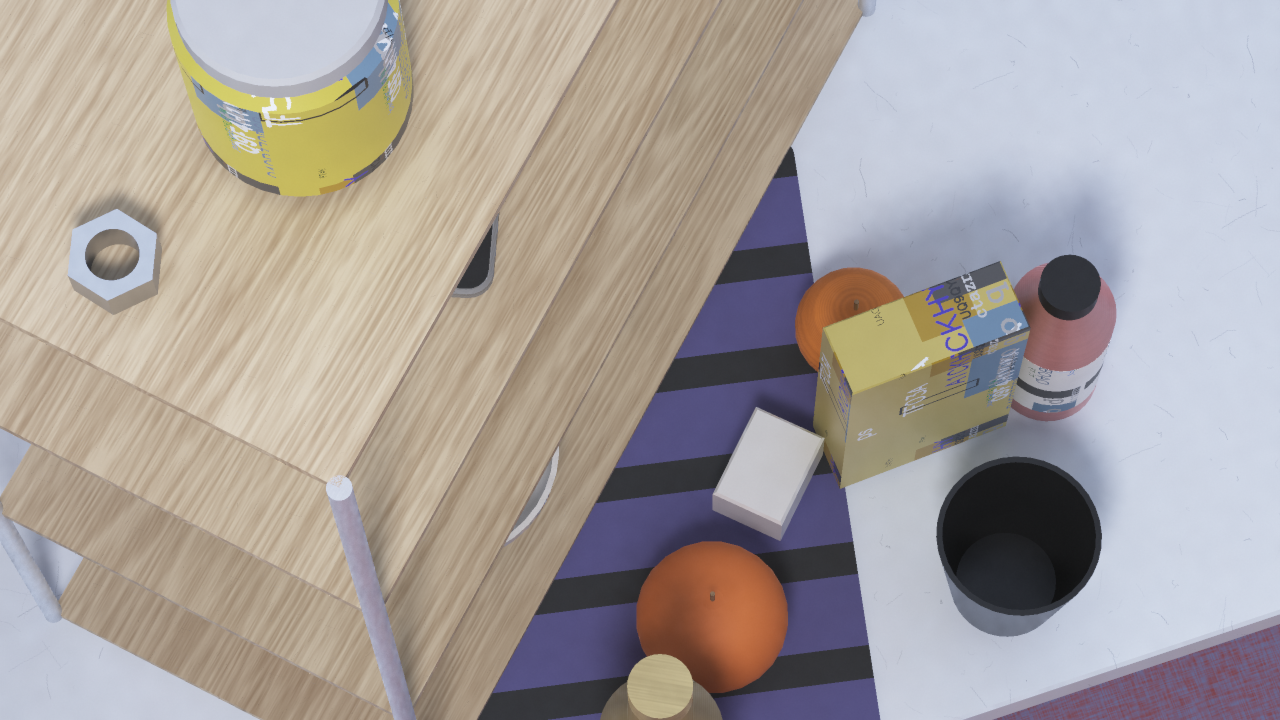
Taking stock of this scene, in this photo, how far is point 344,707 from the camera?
6.706 ft

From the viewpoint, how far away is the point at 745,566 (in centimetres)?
200.3

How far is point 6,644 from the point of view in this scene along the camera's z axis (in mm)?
2062

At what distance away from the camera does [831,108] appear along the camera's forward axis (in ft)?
7.060

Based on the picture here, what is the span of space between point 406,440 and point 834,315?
0.414 meters

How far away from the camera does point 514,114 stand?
5.056ft

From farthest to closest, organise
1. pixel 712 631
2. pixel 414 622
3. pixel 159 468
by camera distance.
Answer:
1. pixel 712 631
2. pixel 414 622
3. pixel 159 468

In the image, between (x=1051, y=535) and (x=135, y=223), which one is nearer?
(x=135, y=223)

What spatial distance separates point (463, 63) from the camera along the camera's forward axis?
1548 millimetres

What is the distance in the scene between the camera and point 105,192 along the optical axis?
1533mm

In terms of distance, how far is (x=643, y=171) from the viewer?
76.17 inches

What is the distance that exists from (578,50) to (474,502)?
386 mm

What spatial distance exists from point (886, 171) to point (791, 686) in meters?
0.289

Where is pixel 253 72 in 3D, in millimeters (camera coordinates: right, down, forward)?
(-138, -103, 1429)

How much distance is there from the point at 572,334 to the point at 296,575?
0.907 feet

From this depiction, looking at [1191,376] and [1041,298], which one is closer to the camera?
[1041,298]

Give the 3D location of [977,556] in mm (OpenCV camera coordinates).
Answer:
(175, 102, 2067)
